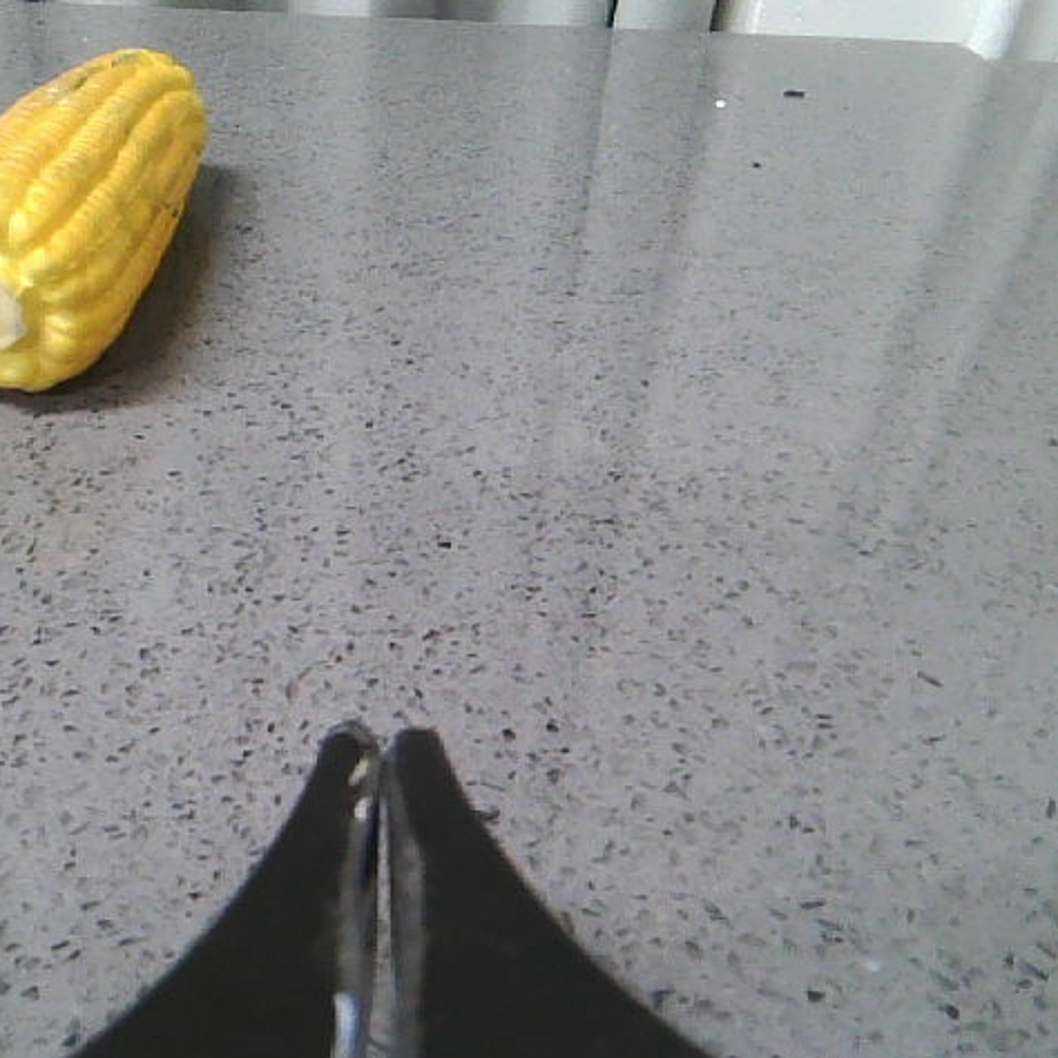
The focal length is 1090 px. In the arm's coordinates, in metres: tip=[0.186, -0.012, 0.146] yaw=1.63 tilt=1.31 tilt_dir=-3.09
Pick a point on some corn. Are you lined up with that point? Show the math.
Corn: pixel (54, 217)
Going straight down, the gripper lands at: (380, 1023)
Error right in the picture ≈ -0.067 m
Error up in the picture ≈ 0.149 m
Picture right, in the arm's axes = (cos(yaw), sin(yaw)) = (cos(1.63), sin(1.63)) = (-0.059, 0.998)
Picture up, in the arm's axes = (-sin(yaw), cos(yaw)) = (-0.998, -0.059)
Move = error right × picture right + error up × picture up = -0.067 × (-0.059, 0.998) + 0.149 × (-0.998, -0.059) = (-0.145, -0.076) m
Target = tip + move = (0.186, -0.012) + (-0.145, -0.076) = (0.041, -0.088) m
Length of the move = √((-0.145)² + (-0.076)²) = 0.164 m
Lined up (within 0.02 m)? 0.164 ≥ 0.02, so no
